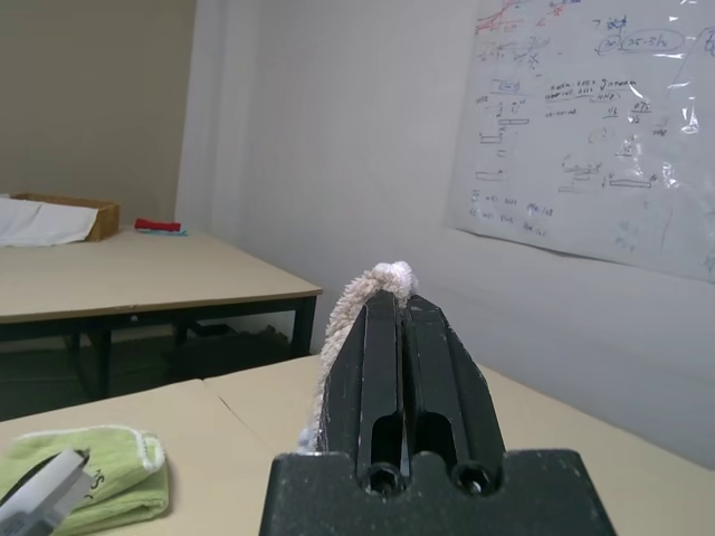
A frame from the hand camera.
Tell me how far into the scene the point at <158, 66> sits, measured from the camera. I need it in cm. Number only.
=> 223.4
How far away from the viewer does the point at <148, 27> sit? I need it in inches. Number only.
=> 84.8
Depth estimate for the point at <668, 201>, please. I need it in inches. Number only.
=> 43.5
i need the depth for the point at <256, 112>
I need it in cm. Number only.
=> 238.2
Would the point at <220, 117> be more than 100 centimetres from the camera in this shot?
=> Yes.
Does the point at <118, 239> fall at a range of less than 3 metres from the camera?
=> Yes.
